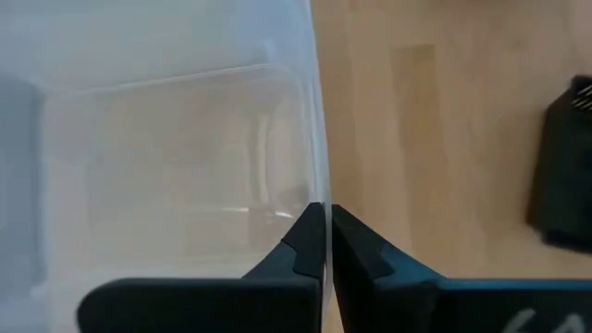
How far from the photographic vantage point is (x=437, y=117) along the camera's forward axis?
1.045ft

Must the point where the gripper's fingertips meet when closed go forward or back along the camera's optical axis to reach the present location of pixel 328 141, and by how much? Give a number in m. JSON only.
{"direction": "forward", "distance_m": 0.226}

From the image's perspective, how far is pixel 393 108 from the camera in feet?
1.07

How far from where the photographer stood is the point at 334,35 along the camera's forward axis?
0.34 metres

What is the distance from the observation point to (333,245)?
0.296 feet

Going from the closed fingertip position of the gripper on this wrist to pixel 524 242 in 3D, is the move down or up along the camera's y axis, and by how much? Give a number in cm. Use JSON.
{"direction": "down", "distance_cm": 5.5}

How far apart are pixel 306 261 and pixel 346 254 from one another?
0.01 metres

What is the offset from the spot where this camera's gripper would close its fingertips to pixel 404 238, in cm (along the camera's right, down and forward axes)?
(10.2, 5.4, 20.6)

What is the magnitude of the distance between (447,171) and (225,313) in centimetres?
32.4

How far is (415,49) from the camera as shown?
32.6 cm

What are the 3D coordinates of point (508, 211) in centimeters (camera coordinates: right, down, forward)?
(21.3, 4.3, 30.1)

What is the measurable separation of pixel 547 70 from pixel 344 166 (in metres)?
0.23

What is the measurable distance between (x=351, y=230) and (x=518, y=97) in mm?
322

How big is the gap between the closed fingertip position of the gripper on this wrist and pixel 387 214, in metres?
0.23

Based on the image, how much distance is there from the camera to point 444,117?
0.32m

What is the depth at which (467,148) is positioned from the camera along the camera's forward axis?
312 millimetres

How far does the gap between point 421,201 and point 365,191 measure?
5.8 centimetres

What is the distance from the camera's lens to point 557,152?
29.7 centimetres

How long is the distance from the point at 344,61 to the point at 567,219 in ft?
0.91

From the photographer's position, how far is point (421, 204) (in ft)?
1.03

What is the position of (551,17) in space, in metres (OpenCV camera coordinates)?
(0.261, -0.157, 0.306)

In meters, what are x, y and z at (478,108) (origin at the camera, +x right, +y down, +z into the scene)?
(0.189, -0.064, 0.312)
